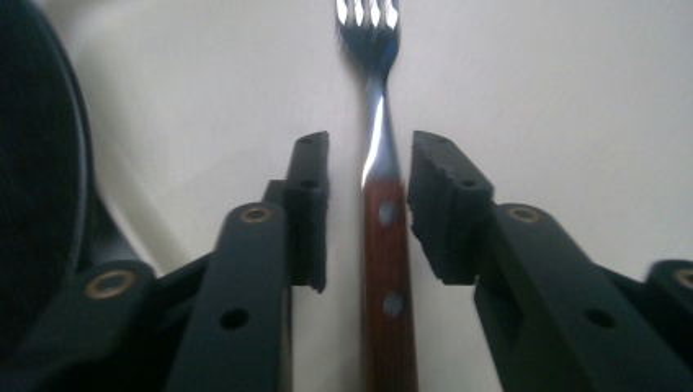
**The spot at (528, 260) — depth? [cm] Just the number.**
6

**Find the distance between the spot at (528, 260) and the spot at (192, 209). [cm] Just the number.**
10

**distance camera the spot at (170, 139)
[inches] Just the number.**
5

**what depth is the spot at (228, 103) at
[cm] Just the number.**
12

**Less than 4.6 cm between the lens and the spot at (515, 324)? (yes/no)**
No

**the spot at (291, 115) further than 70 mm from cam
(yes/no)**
Yes

